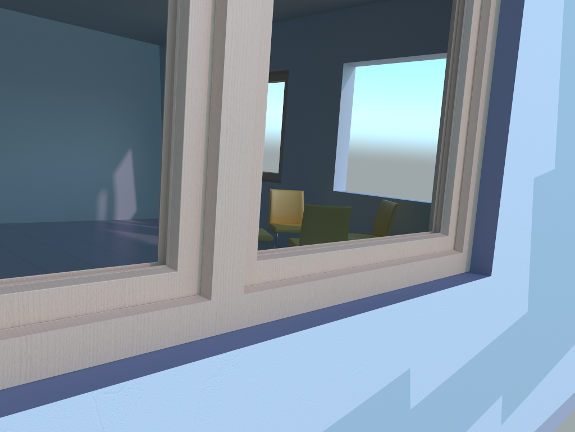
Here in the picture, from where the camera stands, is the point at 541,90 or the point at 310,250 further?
the point at 541,90

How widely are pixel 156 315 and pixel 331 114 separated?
14.8ft

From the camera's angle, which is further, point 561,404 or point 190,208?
point 561,404

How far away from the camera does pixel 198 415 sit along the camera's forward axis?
742 mm

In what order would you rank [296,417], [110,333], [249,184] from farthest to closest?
[296,417]
[249,184]
[110,333]

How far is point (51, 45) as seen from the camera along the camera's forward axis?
6198mm

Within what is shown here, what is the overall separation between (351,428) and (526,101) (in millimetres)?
1072

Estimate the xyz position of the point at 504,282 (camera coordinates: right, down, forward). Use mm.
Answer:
(675, 205, 1549)

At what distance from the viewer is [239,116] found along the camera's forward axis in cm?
81

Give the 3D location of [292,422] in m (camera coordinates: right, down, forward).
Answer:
(0.01, 0.37, 0.90)

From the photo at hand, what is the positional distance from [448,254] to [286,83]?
14.6 feet

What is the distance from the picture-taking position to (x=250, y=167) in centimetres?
84

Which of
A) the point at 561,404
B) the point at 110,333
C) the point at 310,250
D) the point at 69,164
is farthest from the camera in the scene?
the point at 69,164

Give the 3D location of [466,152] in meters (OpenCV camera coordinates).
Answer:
(0.52, -0.18, 1.44)

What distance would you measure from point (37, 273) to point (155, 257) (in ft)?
3.55

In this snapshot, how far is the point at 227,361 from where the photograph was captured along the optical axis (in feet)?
2.52

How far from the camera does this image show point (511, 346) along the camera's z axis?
5.49 ft

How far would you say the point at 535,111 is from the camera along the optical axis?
1547 millimetres

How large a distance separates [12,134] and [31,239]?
5.14 feet

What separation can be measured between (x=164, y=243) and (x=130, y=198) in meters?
6.45

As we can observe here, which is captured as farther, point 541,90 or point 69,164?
point 69,164

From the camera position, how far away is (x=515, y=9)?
1.40m

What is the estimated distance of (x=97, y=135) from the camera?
21.7 feet
